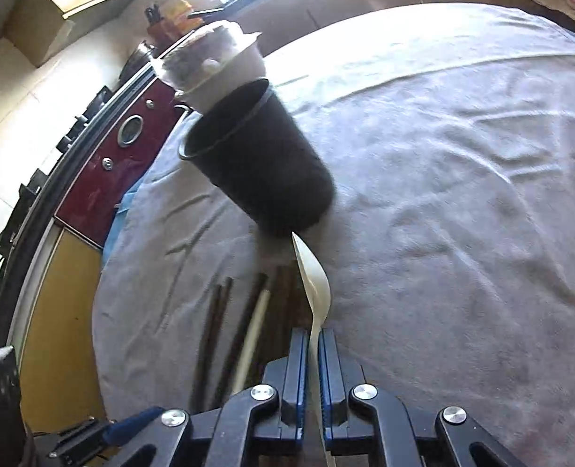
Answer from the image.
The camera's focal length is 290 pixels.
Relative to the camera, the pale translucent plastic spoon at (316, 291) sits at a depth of 124 millimetres.
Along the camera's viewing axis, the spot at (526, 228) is 133 millimetres out.
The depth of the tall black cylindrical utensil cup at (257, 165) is 180 millimetres.
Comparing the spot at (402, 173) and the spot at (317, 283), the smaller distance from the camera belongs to the spot at (317, 283).
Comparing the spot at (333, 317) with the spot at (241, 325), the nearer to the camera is the spot at (333, 317).
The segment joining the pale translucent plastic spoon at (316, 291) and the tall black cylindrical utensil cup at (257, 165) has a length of 94 millimetres.
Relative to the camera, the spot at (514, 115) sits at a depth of 176 millimetres.
